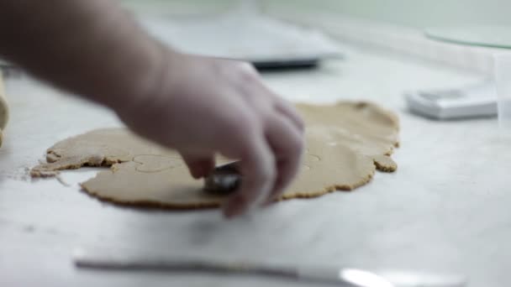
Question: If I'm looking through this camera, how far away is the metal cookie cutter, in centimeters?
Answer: 87.7 cm.

